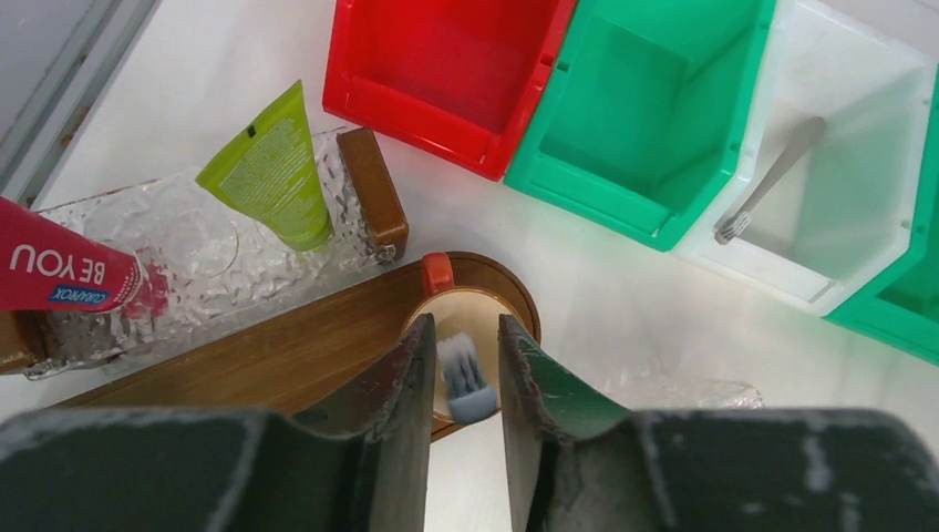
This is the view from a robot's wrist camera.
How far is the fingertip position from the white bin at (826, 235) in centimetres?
roughly 31.7 centimetres
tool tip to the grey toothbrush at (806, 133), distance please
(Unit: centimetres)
roughly 36.6 centimetres
